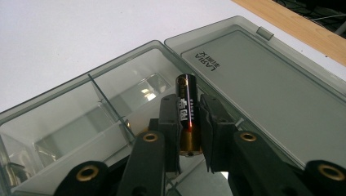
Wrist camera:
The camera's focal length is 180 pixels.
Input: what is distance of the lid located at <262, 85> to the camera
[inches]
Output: 7.2 in.
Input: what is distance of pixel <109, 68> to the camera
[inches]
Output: 5.5 in.
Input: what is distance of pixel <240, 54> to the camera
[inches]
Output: 8.1 in.
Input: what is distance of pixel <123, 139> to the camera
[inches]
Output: 5.2 in.
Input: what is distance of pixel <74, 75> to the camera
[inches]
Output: 7.1 in.
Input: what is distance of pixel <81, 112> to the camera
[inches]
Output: 6.1 in.
